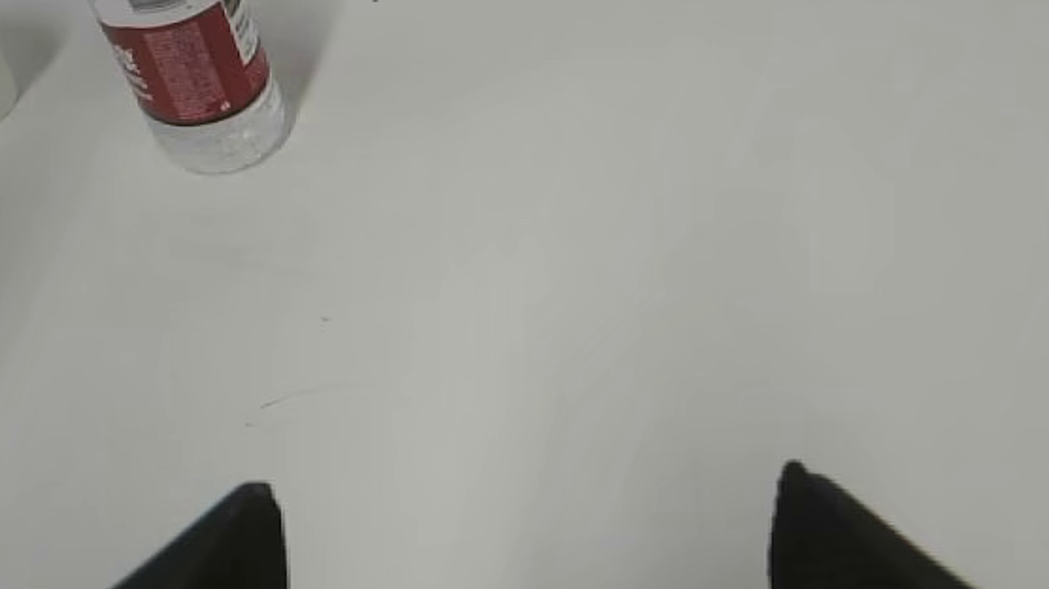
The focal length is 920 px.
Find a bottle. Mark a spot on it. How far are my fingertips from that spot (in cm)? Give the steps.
Where the fingertips would meet: pixel (527, 539), depth ≈ 12.1 cm
Bottle: pixel (172, 42), depth ≈ 38.1 cm
Ahead = object depth - fingertip depth = 38.1 - 12.1 = 26.0 cm
Right of the fingertips ≈ -14.8 cm
Down from the fingertips ≈ -14.9 cm
Straight-line distance = √(ahead² + right² + down²) = √(26.0² + (-14.8)² + (-14.9)²) = 33.4 cm
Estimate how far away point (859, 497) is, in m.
0.344
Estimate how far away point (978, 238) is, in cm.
41.2
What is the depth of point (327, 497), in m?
0.350
